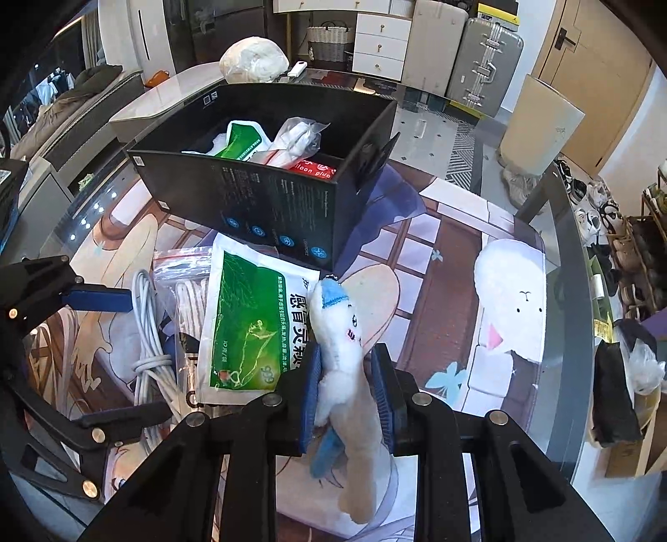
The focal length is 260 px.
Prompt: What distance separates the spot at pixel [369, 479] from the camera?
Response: About 9.5 cm.

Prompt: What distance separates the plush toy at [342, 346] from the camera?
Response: About 11.2 cm.

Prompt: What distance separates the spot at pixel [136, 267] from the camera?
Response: About 15.6 cm.

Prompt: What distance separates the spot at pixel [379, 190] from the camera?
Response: About 20.1 cm.

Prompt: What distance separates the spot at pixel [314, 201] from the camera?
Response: About 11.1 cm.

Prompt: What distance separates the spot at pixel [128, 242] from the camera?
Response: About 16.6 cm.

